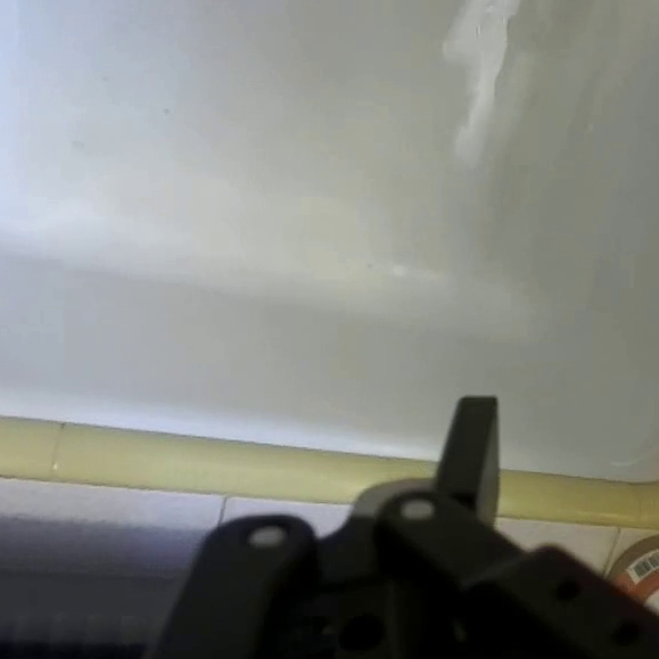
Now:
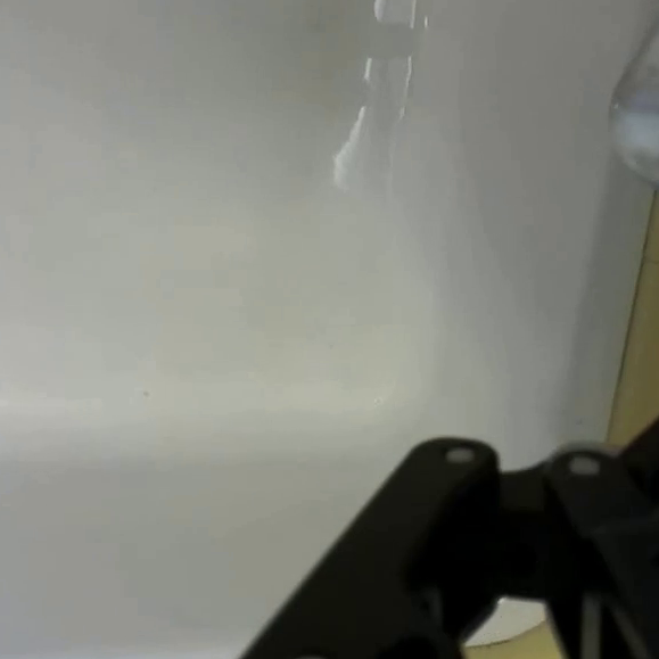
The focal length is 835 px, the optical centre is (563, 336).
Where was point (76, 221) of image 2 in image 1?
[357, 110]
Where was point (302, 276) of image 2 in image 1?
[505, 185]
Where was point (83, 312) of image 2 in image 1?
[343, 183]
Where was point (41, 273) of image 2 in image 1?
[322, 147]
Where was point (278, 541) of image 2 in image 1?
[477, 379]
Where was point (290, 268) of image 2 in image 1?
[499, 177]
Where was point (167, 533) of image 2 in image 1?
[396, 358]
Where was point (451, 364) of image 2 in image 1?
[605, 277]
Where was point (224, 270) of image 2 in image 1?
[451, 170]
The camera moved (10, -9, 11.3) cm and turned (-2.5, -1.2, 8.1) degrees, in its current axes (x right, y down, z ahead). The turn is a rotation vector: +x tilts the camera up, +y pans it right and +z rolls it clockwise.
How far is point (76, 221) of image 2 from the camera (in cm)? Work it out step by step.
Same point in image 1: (357, 110)
Lens distortion: small
With the camera's turn undone = (357, 110) rotated by (2.5, 1.2, -8.1) degrees = (341, 102)
Disparity in x = 341 − 76 = 265 px
Pixels from centre = 341 − 563 = -222 px
Depth = (focal length × move right − pixels from centre × move ahead) ÷ disparity = (835 × 10 − (-222) × 11.3) ÷ 265 = (8350 − (-2508.6)) ÷ 265 = 10858.6 ÷ 265 = 41.0 cm
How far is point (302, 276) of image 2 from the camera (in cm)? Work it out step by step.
Same point in image 1: (505, 185)
Lens distortion: small
With the camera's turn undone = (505, 185) rotated by (2.5, 1.2, -8.1) degrees = (499, 156)
Disparity in x = 499 − 302 = 197 px
Pixels from centre = 499 − 563 = -64 px
Depth = (focal length × move right − pixels from centre × move ahead) ÷ disparity = (835 × 10 − (-64) × 11.3) ÷ 197 = (8350 − (-723.2)) ÷ 197 = 9073.2 ÷ 197 = 46.1 cm
